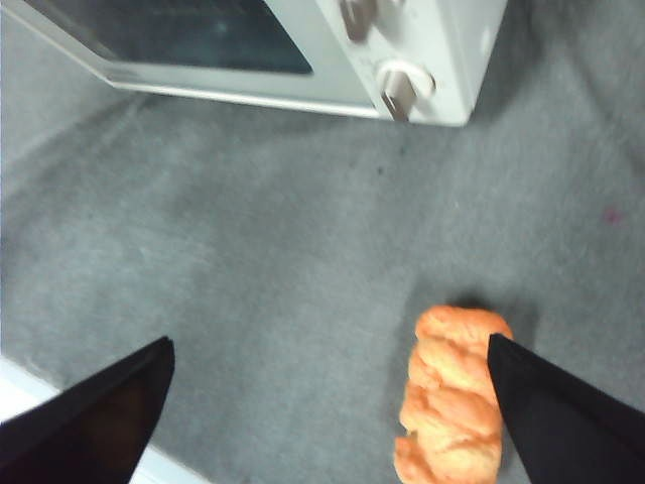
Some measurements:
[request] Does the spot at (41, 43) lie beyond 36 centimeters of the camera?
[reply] yes
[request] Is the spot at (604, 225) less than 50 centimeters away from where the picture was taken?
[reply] yes
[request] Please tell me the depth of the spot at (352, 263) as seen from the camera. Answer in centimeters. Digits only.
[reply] 33.7
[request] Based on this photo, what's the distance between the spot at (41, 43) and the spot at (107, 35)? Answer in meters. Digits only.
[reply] 0.295
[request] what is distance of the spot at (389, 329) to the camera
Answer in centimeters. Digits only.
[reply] 31.3
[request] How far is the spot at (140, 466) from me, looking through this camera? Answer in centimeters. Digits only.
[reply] 35.6
